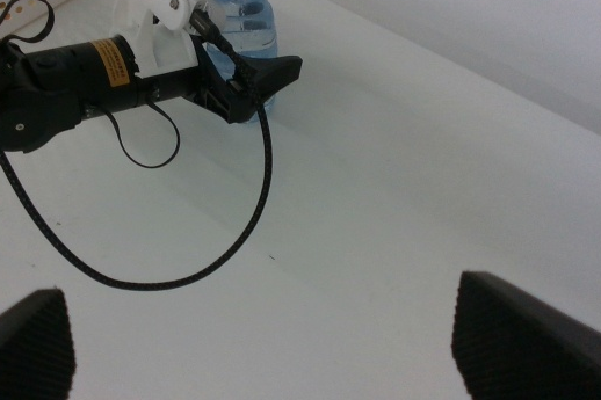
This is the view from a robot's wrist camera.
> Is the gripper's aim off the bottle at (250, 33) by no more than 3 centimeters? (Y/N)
N.
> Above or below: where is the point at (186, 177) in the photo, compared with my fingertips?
In the photo, the point at (186, 177) is above the fingertips.
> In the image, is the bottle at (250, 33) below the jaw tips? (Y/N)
N.
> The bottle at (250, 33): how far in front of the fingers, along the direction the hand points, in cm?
37.2 centimeters along the approach axis.
